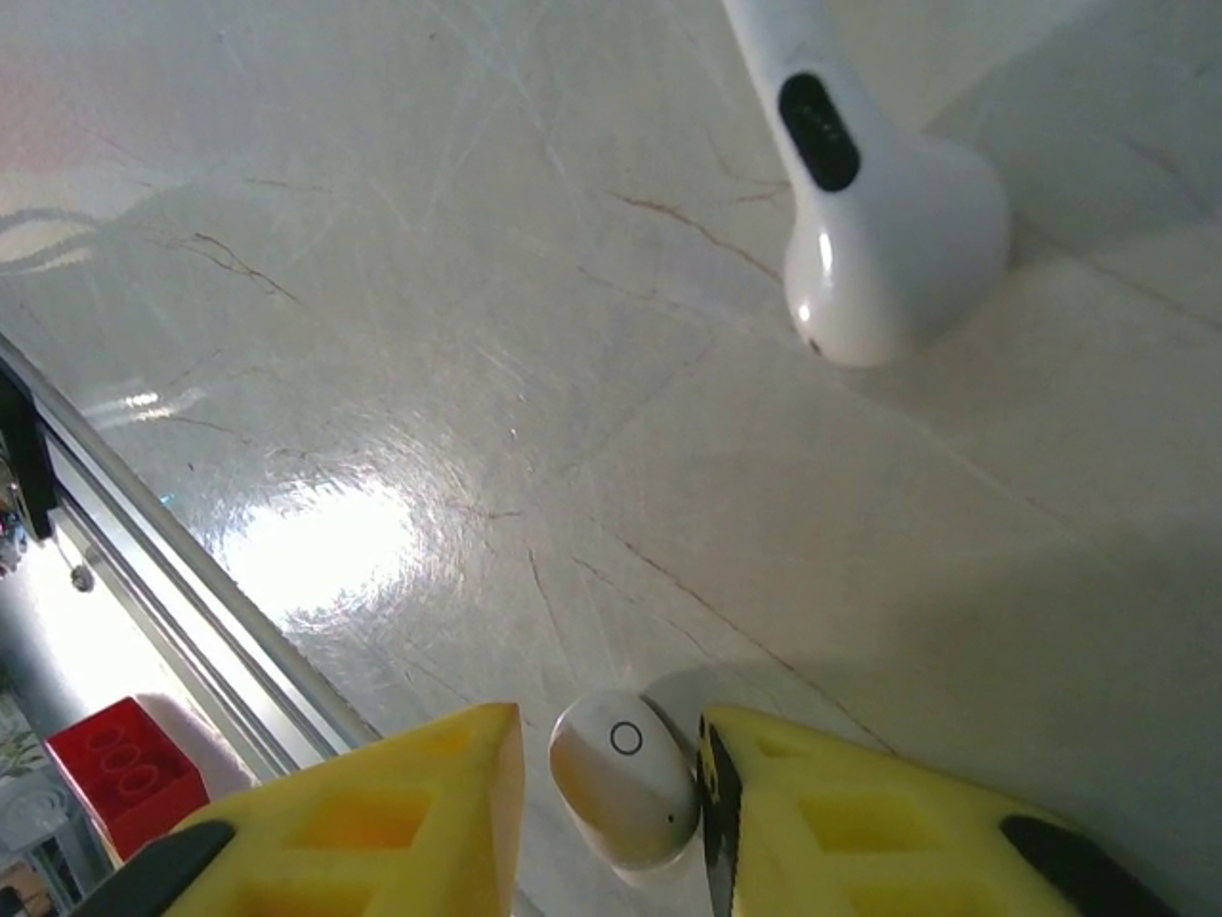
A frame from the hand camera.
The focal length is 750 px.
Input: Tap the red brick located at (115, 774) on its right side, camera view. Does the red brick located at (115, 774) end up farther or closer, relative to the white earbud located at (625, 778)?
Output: farther
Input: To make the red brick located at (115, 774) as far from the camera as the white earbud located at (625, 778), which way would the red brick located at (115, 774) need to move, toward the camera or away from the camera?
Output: toward the camera
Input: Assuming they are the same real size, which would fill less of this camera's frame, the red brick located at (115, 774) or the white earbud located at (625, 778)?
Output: the red brick
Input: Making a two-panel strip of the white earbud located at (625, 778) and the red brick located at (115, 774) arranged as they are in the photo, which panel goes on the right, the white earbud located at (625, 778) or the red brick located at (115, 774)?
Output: the white earbud
